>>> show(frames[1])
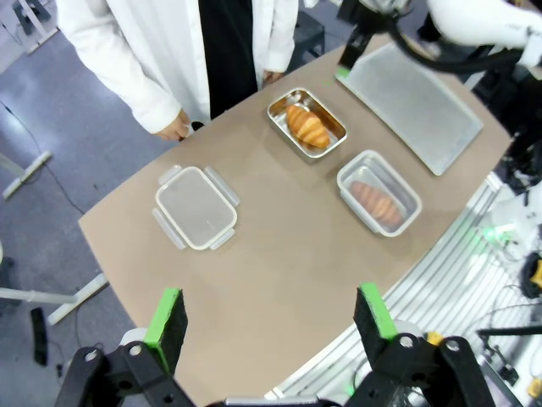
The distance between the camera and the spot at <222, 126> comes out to 30 in.
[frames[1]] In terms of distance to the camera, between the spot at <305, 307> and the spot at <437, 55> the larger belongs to the spot at <437, 55>.
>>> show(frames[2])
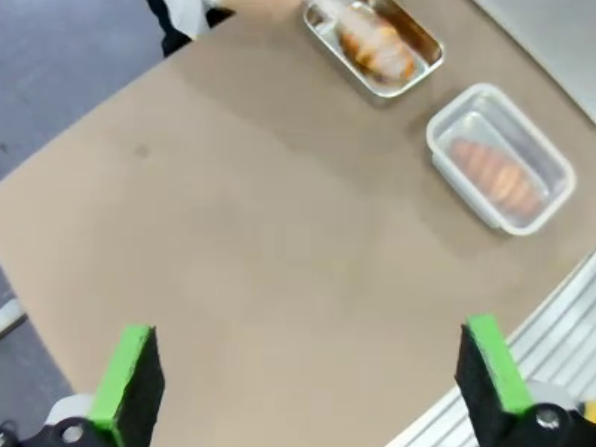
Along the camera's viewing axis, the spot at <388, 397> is 25 in out.
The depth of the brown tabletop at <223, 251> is 27 in.
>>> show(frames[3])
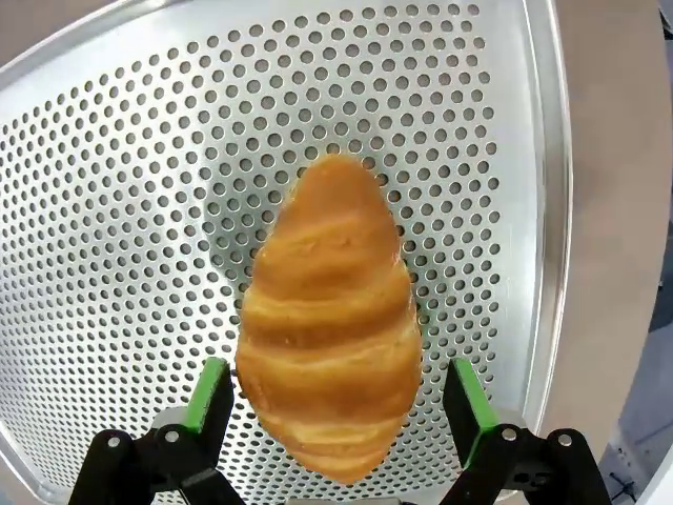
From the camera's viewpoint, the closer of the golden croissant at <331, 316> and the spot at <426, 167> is the golden croissant at <331, 316>.
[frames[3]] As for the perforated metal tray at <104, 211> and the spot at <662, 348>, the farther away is the spot at <662, 348>.
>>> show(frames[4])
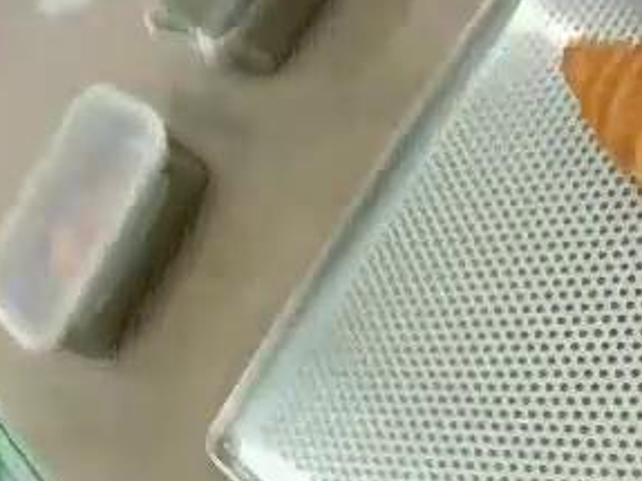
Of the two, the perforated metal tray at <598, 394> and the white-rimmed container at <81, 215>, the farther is the white-rimmed container.
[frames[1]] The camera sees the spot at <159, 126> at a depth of 26 in.
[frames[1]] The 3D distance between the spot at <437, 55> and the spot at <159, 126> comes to 94 in.
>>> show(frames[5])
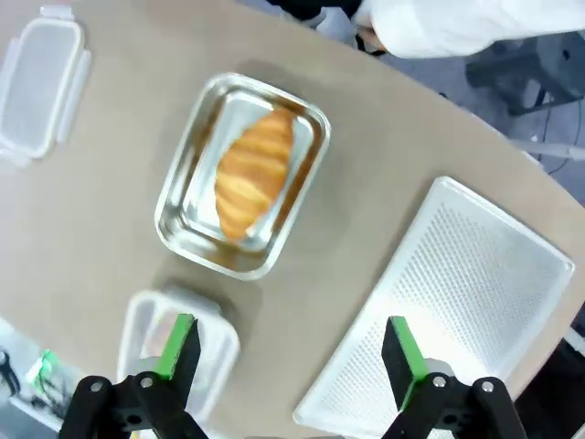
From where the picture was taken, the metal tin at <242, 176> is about 12 in away.
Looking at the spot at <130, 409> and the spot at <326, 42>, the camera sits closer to the spot at <130, 409>.
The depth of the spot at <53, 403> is 25 in.
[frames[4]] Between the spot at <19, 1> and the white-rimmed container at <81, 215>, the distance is 18 in.
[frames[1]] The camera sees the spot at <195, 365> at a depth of 23 in.
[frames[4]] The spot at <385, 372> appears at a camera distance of 18 in.
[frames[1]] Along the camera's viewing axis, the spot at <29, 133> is 69 in out.
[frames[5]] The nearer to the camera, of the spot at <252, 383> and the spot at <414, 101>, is the spot at <414, 101>.
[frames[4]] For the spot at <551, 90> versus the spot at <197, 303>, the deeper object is the spot at <197, 303>.
